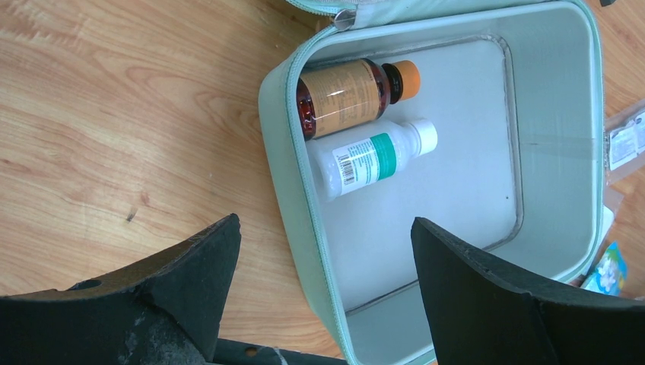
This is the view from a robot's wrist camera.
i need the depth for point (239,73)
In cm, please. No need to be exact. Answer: 23 centimeters
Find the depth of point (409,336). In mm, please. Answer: 245 millimeters
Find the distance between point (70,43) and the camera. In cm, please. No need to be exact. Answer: 20 centimeters
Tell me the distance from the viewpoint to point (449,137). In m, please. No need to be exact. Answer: 0.30 meters
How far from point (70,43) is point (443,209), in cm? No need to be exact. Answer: 31 centimeters
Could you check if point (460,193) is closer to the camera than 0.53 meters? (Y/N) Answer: Y
